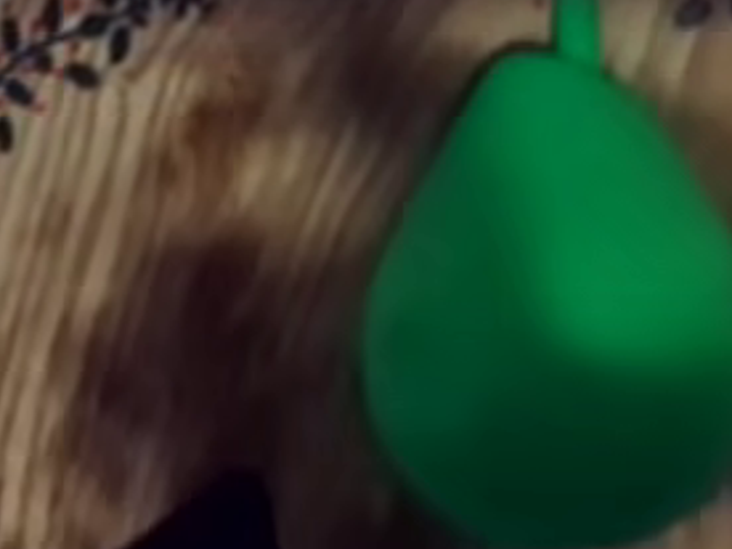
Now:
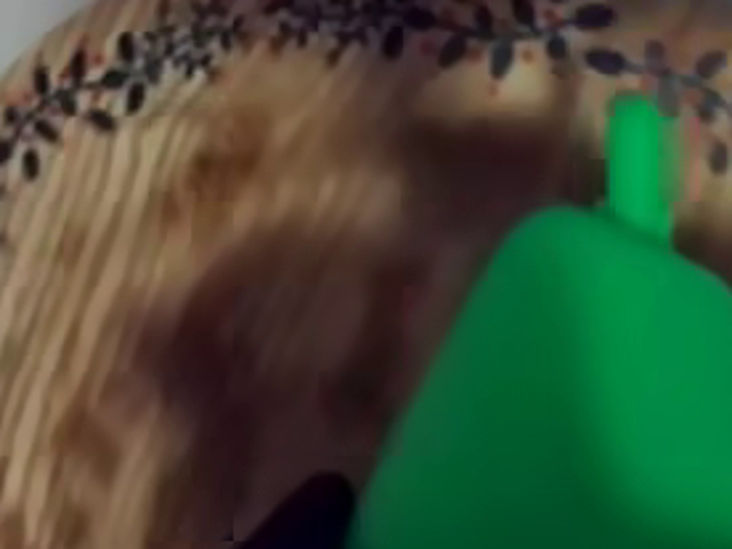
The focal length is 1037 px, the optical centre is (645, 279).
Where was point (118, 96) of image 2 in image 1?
[99, 45]
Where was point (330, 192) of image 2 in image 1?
[351, 136]
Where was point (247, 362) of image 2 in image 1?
[267, 344]
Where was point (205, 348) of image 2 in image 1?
[216, 332]
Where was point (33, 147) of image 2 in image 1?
[5, 113]
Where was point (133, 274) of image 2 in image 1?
[129, 251]
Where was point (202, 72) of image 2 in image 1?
[196, 9]
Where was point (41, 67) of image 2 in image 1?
[9, 20]
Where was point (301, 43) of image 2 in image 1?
out of view
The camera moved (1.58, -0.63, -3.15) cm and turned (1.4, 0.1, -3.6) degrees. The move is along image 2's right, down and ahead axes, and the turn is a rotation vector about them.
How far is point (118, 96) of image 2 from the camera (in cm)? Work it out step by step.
Match in image 1: (99, 45)
Lens distortion: too large to triangulate
Depth by eye ≈ 21.0 cm
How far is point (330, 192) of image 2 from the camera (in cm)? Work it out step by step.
Match in image 1: (351, 136)
Lens distortion: too large to triangulate
Depth by eye ≈ 21.9 cm
